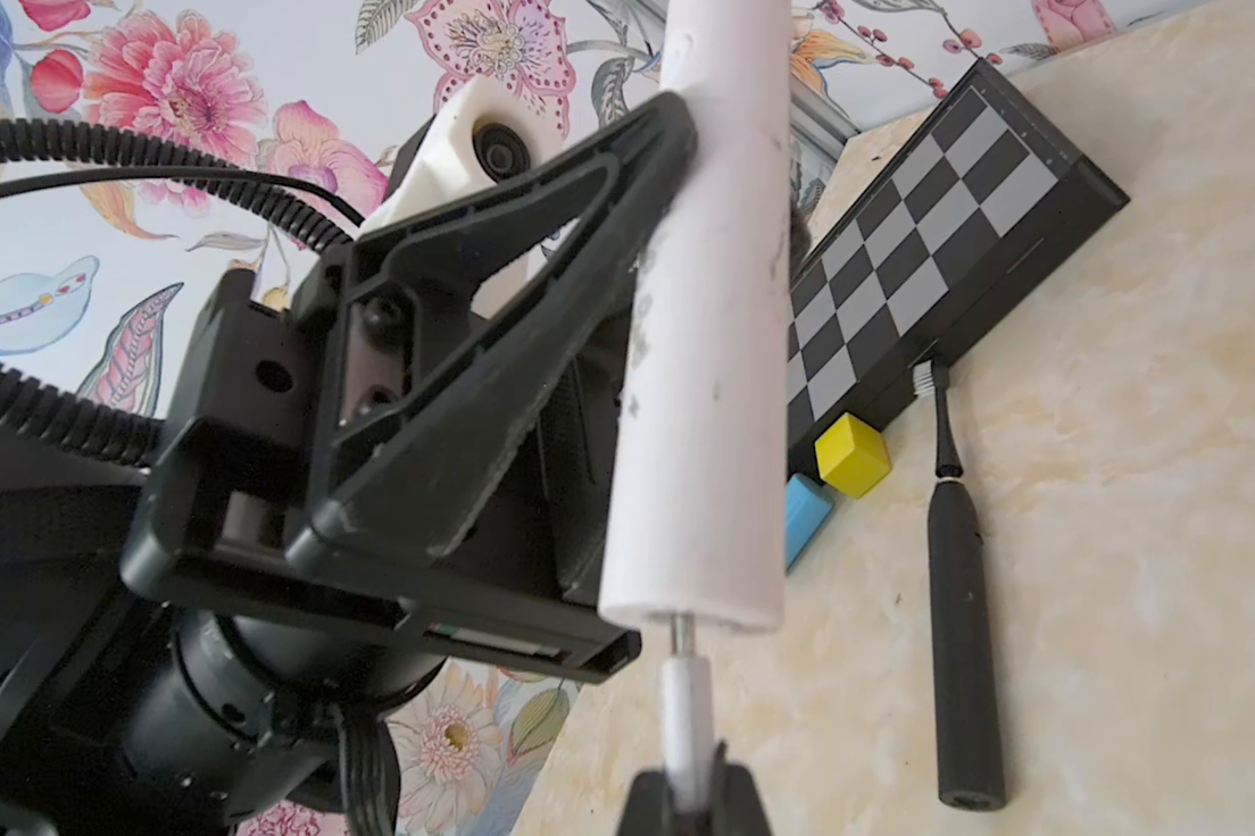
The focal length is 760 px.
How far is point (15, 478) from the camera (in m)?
0.15
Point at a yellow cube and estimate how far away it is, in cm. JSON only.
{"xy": [847, 450], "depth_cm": 42.6}
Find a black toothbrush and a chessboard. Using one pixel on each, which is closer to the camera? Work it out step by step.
Black toothbrush: pixel (969, 724), depth ≈ 29.3 cm
Chessboard: pixel (983, 203), depth ≈ 41.1 cm
Comparison: 29.3 < 41.1
Closer: black toothbrush
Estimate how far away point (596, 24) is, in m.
0.68
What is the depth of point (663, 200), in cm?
11.0
